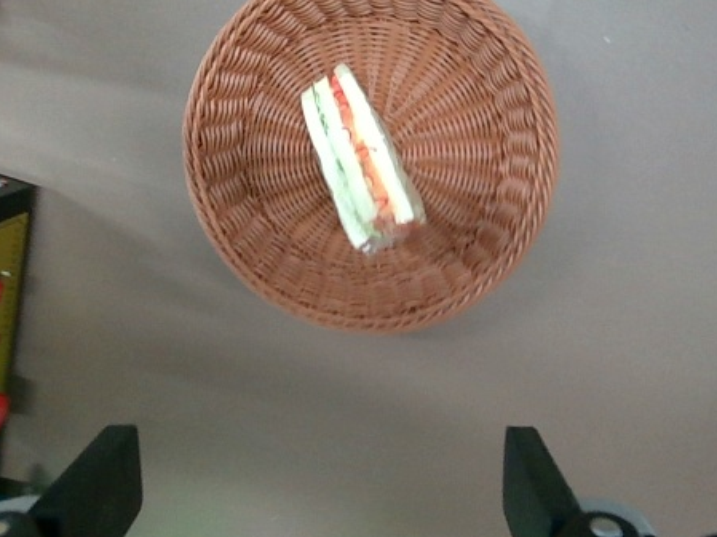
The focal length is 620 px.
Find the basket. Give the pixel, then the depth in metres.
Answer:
(479,133), 0.507 metres

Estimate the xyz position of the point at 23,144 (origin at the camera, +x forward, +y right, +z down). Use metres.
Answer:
(0.559, -0.303, -0.112)

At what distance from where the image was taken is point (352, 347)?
59.6 cm

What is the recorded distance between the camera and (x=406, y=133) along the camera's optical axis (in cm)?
50.3

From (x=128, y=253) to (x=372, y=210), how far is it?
0.914 feet

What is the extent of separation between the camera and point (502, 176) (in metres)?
0.514

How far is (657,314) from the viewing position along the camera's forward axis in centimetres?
55.9

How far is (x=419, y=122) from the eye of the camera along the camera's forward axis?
0.499m

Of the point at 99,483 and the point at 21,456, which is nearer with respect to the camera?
the point at 99,483

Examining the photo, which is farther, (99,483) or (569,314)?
(569,314)

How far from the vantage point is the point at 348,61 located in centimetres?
49.3

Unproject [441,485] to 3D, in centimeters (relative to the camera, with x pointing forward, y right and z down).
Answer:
(63.7, 8.4, 21.9)

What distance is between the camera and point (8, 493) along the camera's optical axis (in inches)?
26.51

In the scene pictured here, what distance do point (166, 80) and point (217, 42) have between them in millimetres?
90

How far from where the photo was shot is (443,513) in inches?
25.50

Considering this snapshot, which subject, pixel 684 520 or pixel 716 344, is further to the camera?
pixel 684 520

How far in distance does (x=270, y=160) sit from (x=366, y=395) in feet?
0.804

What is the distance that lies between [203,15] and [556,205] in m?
0.341

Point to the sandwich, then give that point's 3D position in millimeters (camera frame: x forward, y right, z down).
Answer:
[358,157], at (443, 0, -80)
